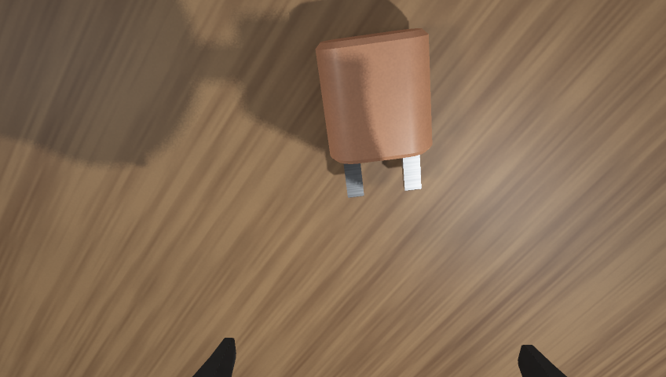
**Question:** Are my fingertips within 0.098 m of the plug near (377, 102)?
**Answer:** Yep.

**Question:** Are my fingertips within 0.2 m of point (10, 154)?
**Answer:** Yep.

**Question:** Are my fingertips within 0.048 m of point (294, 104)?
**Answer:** Nope.

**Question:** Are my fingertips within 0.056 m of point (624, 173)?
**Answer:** Nope.

